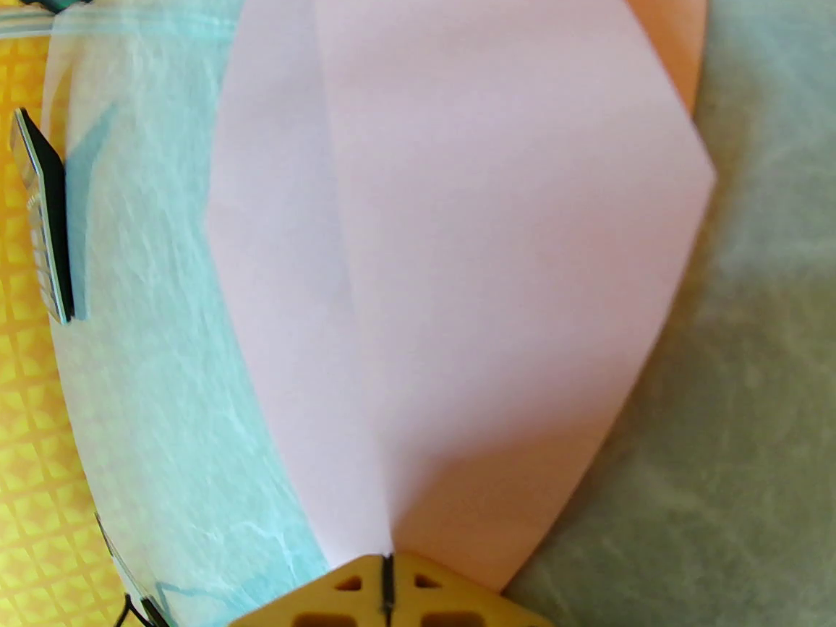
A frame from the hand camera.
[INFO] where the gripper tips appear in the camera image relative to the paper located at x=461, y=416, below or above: Below.
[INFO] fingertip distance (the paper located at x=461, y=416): 4.1 centimetres.
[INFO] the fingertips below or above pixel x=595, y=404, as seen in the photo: Below.
